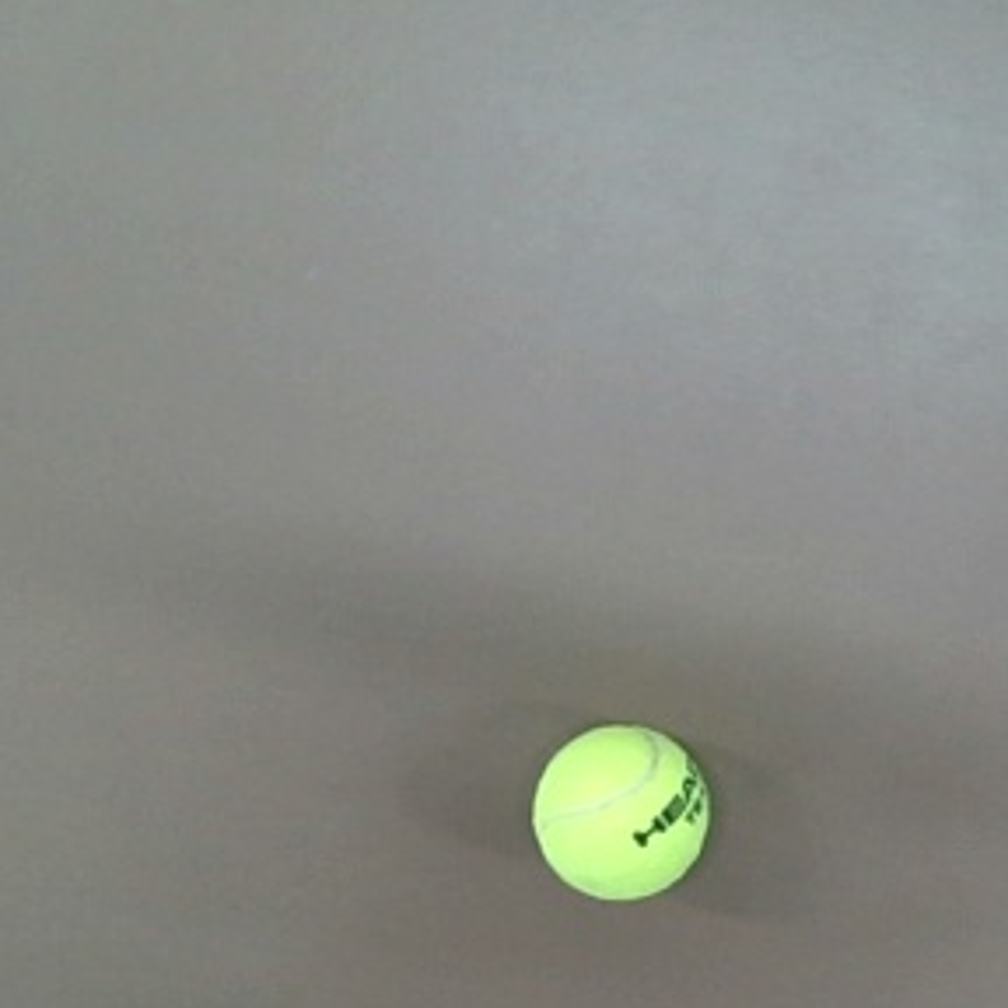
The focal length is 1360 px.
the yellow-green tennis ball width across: 6.1 centimeters
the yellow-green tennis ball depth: 46.5 centimeters
